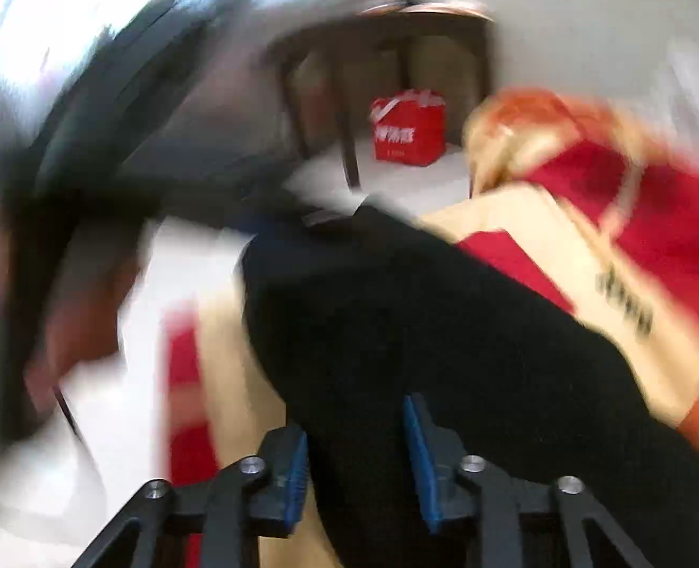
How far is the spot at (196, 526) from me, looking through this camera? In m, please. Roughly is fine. 0.06 metres.
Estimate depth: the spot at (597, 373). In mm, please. 106 millimetres.
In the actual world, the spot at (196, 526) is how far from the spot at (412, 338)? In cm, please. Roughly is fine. 11 centimetres.
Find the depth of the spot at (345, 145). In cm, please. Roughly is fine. 130 centimetres.
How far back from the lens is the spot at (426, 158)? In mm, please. 1511 millimetres.
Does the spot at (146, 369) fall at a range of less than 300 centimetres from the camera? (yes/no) Yes.
